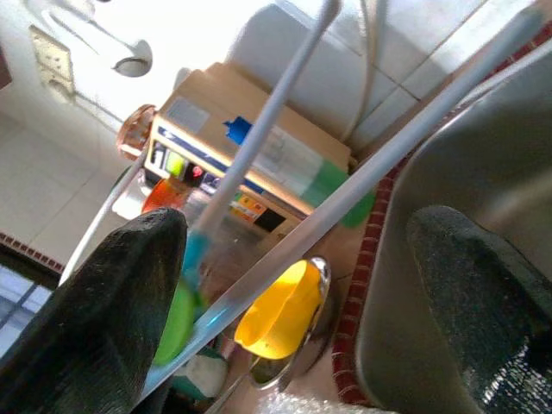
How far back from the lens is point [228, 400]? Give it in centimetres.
51.6 cm.

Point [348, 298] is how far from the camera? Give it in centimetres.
36.3 cm.

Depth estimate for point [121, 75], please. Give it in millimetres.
692 mm.

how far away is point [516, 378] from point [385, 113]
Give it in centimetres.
50.2 cm.

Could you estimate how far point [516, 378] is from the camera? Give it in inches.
2.4 in.

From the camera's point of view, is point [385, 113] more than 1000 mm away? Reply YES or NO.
NO.

